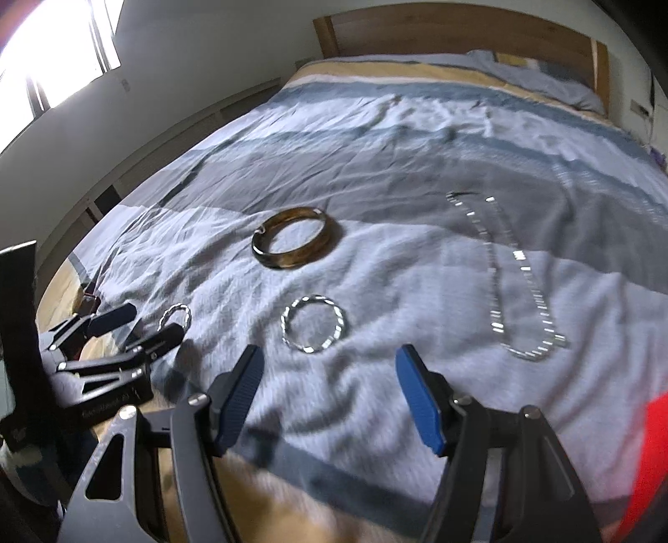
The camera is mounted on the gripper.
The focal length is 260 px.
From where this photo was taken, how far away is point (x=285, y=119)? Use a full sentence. The camera depth at point (x=285, y=119) is 57.2 cm.
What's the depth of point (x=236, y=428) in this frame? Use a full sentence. Point (x=236, y=428) has a depth from the camera of 7.6 cm.
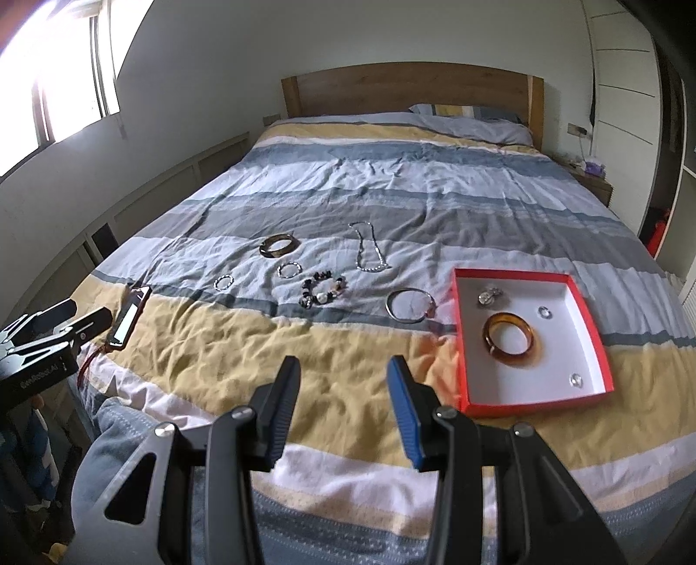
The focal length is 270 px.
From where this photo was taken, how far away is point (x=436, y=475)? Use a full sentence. The camera depth at point (x=436, y=475) is 19.8 cm.
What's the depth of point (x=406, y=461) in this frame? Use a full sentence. Point (x=406, y=461) has a depth from the camera of 21.6 cm.
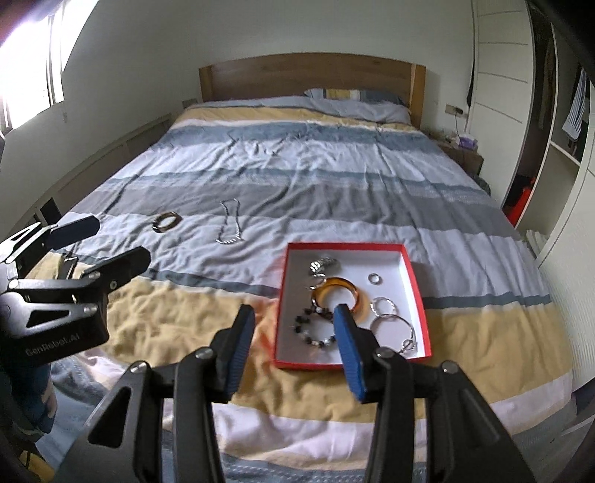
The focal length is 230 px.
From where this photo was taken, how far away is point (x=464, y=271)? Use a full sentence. The camera depth at point (x=464, y=271) is 35.3 cm.
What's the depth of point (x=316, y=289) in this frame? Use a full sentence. Point (x=316, y=289) has a depth from the camera of 35.2 cm.
